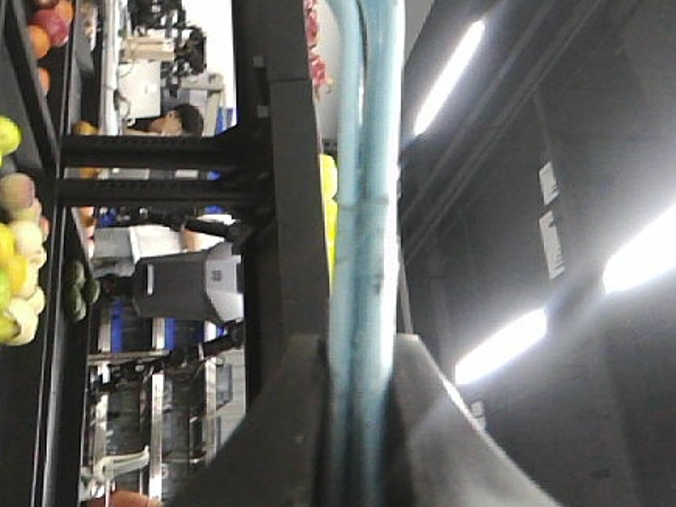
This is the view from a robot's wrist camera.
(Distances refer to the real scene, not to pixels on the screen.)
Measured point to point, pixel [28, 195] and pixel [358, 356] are 1.59 metres apart.
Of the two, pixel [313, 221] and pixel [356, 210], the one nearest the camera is pixel [356, 210].
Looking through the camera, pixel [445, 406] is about 0.10 metres away.
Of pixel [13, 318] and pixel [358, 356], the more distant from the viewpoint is pixel [13, 318].
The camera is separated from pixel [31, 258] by 1.61 metres.
